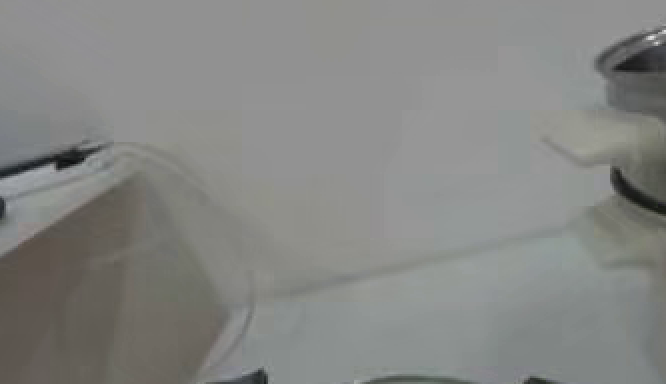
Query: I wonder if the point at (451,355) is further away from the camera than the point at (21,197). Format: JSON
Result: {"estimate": false}
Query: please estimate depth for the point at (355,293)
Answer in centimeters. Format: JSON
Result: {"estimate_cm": 72.7}
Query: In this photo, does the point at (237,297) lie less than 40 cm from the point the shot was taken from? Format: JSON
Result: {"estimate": false}
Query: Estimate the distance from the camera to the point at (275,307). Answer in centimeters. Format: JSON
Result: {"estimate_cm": 76.2}
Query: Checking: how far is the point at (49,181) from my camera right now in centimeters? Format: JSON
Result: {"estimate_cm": 71.2}
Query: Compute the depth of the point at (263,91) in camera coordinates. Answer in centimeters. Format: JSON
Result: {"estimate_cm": 73.5}
